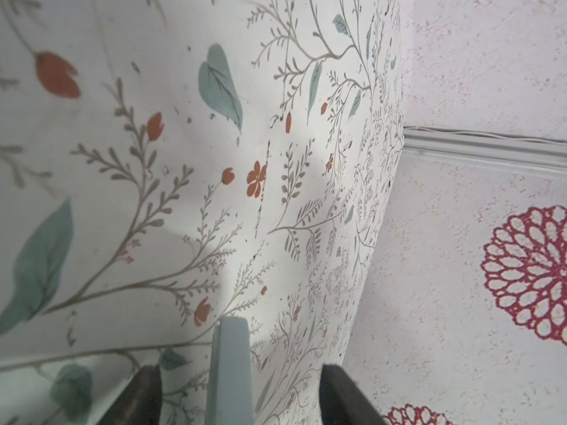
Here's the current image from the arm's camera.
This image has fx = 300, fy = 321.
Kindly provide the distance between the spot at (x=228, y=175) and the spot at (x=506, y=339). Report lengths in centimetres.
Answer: 63 centimetres
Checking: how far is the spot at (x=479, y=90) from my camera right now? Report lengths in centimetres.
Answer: 51 centimetres
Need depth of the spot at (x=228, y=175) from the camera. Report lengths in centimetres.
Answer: 12 centimetres
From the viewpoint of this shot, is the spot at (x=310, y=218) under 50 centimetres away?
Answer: yep
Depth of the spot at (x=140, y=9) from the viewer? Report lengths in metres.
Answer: 0.07 metres
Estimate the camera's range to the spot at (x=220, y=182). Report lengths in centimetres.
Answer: 12 centimetres
